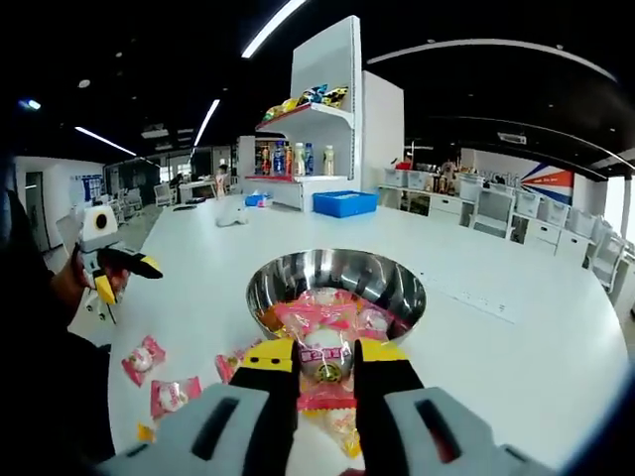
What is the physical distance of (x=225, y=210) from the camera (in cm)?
104.7

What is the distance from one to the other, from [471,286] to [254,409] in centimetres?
46.5

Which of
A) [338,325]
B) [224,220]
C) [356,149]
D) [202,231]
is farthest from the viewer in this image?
[356,149]

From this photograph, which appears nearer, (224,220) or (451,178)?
(224,220)

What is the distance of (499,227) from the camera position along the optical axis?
1.555 metres

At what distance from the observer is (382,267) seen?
0.941ft

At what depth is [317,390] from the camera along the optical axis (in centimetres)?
8.1

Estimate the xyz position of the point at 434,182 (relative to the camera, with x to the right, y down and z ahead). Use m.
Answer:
(1.256, -0.656, 2.164)

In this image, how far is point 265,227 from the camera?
752mm

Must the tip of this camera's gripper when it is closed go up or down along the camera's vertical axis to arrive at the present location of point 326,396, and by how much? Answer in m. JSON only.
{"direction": "down", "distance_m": 0.019}

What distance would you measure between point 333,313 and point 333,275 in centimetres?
18.7

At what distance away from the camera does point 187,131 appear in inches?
200.48

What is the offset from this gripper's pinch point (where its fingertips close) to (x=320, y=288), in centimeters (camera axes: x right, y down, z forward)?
(-1.9, 1.5, 16.4)

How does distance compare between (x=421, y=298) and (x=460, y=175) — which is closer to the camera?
(x=421, y=298)

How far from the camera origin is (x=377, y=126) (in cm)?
267.1

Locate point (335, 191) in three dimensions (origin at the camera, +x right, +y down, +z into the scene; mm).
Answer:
(48, -247, 1079)

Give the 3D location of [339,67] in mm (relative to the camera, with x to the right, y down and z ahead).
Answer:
(81, -1062, 976)

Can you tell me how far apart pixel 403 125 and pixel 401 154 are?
0.548 m

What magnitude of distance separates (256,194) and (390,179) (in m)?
2.089

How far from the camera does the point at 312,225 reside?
0.770 meters

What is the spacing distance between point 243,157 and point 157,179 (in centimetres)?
330.8

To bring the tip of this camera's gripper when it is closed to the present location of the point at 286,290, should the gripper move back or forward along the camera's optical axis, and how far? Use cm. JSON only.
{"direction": "forward", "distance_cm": 15.2}

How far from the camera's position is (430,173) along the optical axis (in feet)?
7.269

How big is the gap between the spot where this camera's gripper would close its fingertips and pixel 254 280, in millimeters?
147

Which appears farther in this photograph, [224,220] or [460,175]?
[460,175]

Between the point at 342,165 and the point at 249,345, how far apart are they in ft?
3.570

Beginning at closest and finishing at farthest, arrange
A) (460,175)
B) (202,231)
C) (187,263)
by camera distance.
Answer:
1. (187,263)
2. (202,231)
3. (460,175)
